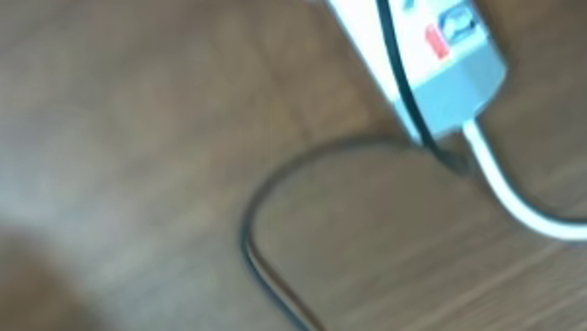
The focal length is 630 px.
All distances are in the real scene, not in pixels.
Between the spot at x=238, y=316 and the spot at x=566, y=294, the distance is 7.9 inches.
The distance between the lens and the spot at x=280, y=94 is 15.0 inches.
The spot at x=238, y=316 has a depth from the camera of 15.3 inches.
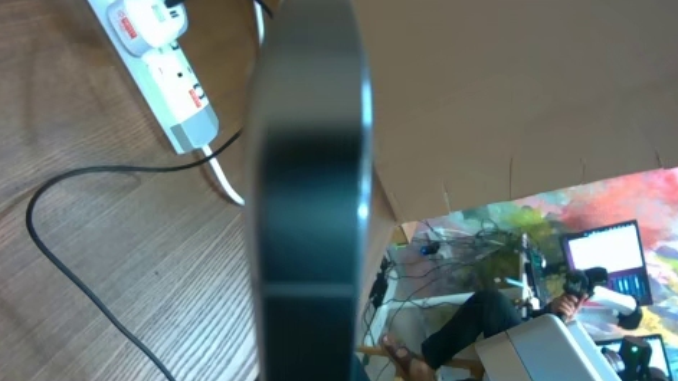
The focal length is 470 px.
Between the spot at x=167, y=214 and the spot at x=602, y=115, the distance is 24.2 inches.
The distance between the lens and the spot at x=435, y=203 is 34.9 inches.
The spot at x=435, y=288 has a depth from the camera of 98.7 inches.
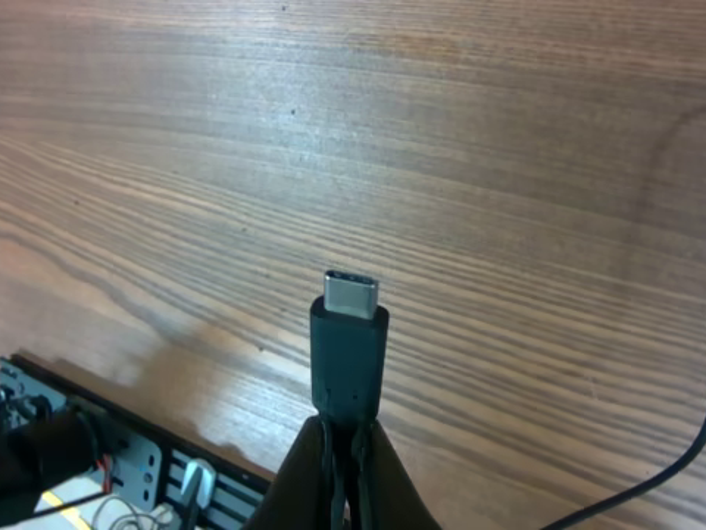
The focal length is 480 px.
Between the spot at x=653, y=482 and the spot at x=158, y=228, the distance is 16.5 inches.
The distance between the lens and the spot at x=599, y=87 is 11.4 inches.
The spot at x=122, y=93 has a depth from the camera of 17.1 inches.
